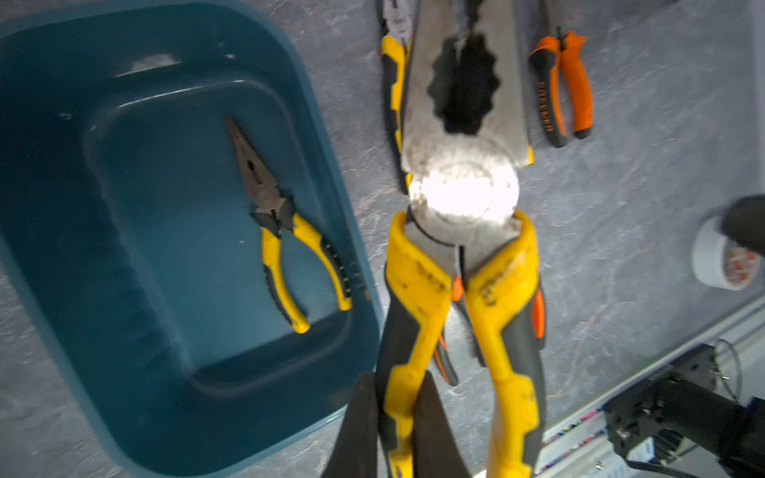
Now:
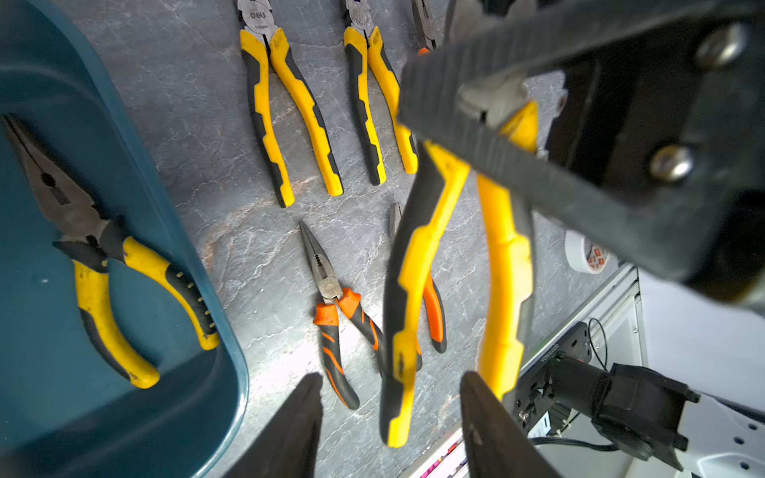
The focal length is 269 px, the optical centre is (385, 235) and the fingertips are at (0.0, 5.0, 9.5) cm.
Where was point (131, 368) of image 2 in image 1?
[293, 315]
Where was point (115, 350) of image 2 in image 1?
[284, 299]
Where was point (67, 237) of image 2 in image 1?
[259, 210]
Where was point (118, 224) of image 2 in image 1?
[290, 202]
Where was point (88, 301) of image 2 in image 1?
[270, 259]
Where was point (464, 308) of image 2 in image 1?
[565, 308]
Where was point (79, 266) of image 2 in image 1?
[266, 232]
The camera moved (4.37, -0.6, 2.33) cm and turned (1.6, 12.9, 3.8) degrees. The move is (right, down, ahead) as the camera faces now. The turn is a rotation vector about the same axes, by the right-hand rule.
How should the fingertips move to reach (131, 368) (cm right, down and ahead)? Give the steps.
In image 1: (293, 315)
Lens distortion: small
Corrected for the turn = (293, 315) rotated by (-1.6, -12.9, -3.8) degrees = (224, 342)
Shift in x = 224 - 131 = 93 px
Pixels from centre = 224 - 385 = -161 px
Depth = (focal length * move right - pixels from centre * move ahead) / shift = (269 * 4.37 - (-161) * 2.33) / 93 = (1175.53 - (-375.13)) / 93 = 1550.66 / 93 = 16.7 cm
Right of the camera ~ -15.9 cm
Down from the camera ~ 7.8 cm
From the fingertips = (right, down, depth) - fingertips = (-15.9, 7.8, 16.7) - (0.0, 5.0, 9.5) = (-15.9, 2.8, 7.2) cm
Between the fingers? no
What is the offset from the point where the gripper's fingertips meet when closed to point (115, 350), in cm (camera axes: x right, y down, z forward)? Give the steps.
In image 1: (284, 299)
Lens distortion: small
Corrected for the turn = (284, 299) rotated by (-1.6, -12.9, -3.8) degrees = (212, 325)
Shift in x = 212 - 115 = 97 px
Pixels from centre = 212 - 385 = -173 px
Depth = (focal length * move right - pixels from centre * move ahead) / shift = (269 * 4.37 - (-173) * 2.33) / 97 = (1175.53 - (-403.09)) / 97 = 1578.62 / 97 = 16.3 cm
Right of the camera ~ -16.5 cm
Down from the camera ~ 6.5 cm
From the fingertips = (right, down, depth) - fingertips = (-16.5, 6.5, 16.3) - (0.0, 5.0, 9.5) = (-16.5, 1.5, 6.8) cm
Between the fingers? no
